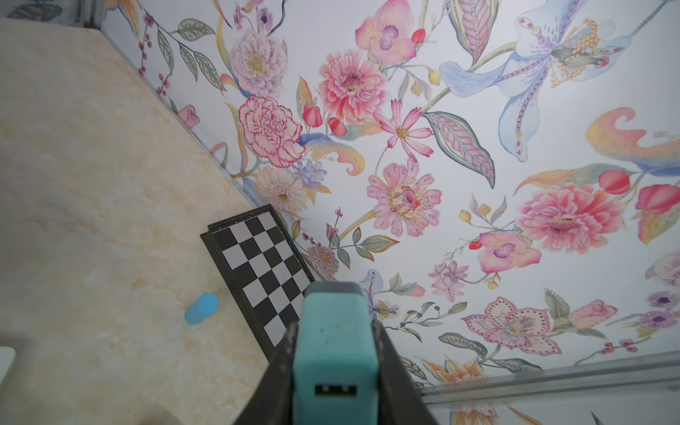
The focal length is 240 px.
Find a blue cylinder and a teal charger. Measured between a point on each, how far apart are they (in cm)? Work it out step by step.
Blue cylinder: pixel (204, 307), depth ≈ 34.4 cm
Teal charger: pixel (336, 366), depth ≈ 6.8 cm
Difference across the image ≈ 21.0 cm
Depth difference = 34.4 - 6.8 = 27.6 cm
Total distance = √(difference across the image² + depth difference²) = √(21.0² + 27.6²) = 34.7 cm
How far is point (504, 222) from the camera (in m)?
0.430
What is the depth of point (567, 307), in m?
0.455
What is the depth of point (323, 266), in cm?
61.7
